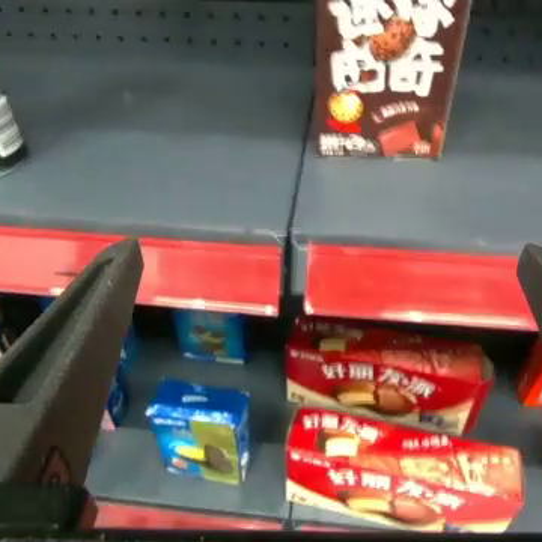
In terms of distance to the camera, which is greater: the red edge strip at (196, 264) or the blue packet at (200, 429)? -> The blue packet.
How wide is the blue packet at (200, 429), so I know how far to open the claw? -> ~10.4 cm.
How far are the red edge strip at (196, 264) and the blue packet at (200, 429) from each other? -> ~27.8 cm.
